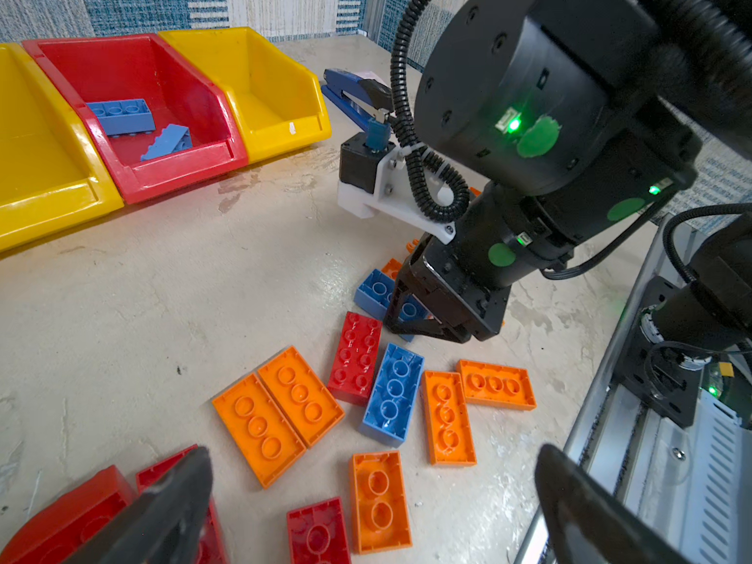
**Question:** For a 5.5 centimetres opening, is the blue brick located at (386,422) narrow enough?
**Answer:** yes

**Question:** How big is the orange brick located at (265,436) along its longest side, in cm?
**Answer:** 6.4 centimetres

**Question:** From end to end, how long is the blue brick located at (386,422), in cm?
**Answer:** 6.9 centimetres

